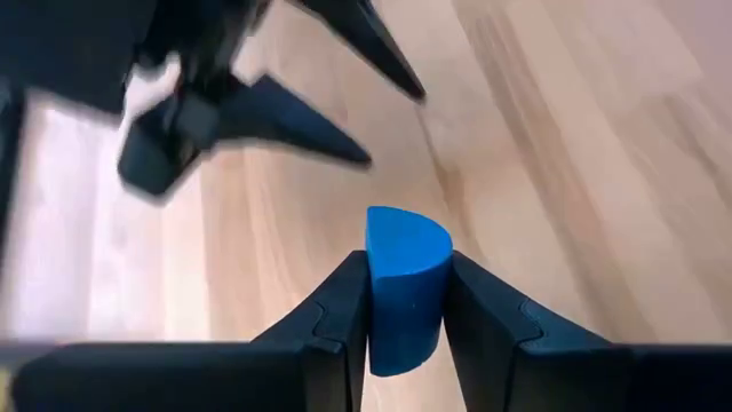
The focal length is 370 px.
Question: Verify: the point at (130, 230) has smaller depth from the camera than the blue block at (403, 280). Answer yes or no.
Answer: No.

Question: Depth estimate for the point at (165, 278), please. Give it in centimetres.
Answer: 29.8 centimetres.

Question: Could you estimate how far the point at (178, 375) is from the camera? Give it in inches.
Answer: 1.4 inches.

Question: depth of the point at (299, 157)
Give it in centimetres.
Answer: 27.2 centimetres.

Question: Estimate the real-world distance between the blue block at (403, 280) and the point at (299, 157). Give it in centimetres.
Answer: 20.4 centimetres.

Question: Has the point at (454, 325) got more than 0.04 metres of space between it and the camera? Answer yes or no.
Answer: Yes.

